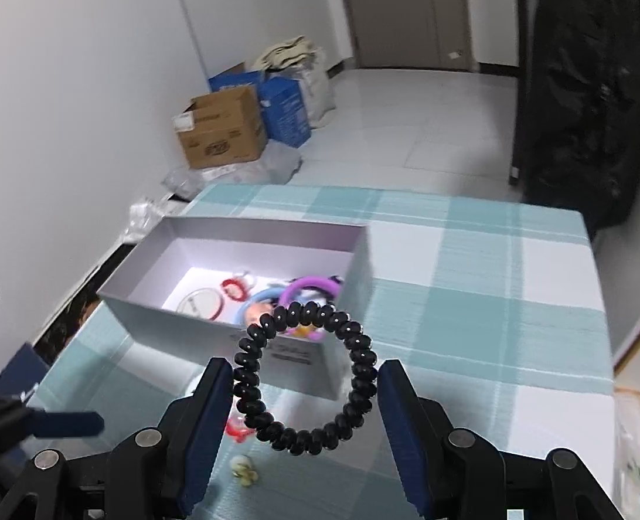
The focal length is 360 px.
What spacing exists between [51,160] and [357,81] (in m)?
1.855

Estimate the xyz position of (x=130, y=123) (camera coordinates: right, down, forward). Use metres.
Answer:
(-0.609, -0.449, 0.999)

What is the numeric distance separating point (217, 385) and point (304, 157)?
137.0cm

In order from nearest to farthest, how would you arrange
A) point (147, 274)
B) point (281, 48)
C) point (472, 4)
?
1. point (147, 274)
2. point (281, 48)
3. point (472, 4)

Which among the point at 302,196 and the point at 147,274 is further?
the point at 302,196

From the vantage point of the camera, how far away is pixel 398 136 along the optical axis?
4.624ft

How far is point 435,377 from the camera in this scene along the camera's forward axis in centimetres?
20.9

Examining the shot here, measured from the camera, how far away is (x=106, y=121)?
0.918m

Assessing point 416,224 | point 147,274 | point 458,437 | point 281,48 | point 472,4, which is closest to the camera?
point 458,437

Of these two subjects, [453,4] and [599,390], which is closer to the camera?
[599,390]

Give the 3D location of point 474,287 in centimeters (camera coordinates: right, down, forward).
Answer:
(11.7, 2.0, 25.5)

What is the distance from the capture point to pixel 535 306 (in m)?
0.229

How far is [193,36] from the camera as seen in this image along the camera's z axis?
113.6cm

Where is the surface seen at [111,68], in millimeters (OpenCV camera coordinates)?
(-641, -607, 876)

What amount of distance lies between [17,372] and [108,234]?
1.725 ft

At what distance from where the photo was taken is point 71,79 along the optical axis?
0.766 m

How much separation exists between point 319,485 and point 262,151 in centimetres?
117.4

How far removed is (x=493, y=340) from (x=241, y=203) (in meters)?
0.304

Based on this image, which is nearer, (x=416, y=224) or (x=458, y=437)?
(x=458, y=437)

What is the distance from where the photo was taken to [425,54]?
6.904 ft

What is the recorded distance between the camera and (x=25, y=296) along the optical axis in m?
0.768

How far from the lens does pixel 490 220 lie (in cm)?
31.0

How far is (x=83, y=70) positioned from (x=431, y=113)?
56.72 inches
